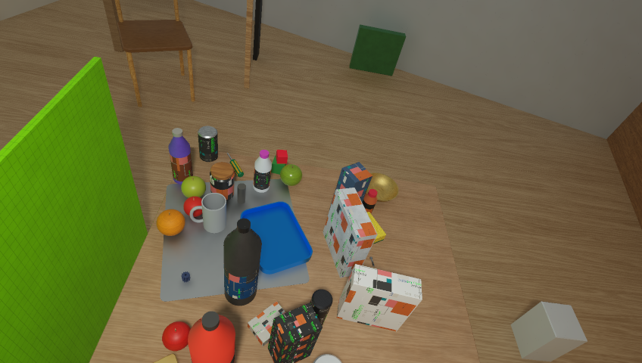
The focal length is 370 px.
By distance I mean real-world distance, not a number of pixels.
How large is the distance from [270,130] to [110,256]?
5.199 feet

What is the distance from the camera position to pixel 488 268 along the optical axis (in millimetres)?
2254

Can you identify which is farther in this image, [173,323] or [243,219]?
[173,323]

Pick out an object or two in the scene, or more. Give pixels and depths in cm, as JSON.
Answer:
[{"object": "bottle", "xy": [212, 339], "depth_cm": 66.6}, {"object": "tray", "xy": [278, 237], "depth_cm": 117.1}, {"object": "box", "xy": [265, 323], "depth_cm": 95.1}]

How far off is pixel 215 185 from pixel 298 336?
0.58 metres

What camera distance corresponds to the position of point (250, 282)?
3.037ft

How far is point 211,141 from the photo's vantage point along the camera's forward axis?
128.0 centimetres

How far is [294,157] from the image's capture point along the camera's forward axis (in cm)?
263.0

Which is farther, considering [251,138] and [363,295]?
[251,138]

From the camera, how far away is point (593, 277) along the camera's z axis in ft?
7.72

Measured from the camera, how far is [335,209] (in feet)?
3.58

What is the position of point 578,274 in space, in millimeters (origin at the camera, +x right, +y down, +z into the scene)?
(1648, 593, 2350)

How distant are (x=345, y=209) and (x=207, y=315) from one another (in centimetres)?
48.2

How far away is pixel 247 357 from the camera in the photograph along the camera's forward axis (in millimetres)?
912

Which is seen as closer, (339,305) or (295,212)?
(339,305)

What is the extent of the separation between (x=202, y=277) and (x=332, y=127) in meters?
2.10

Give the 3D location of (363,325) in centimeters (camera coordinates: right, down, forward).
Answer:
(11.7, 40.1, 102.2)

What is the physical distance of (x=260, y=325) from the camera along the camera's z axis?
3.102 ft
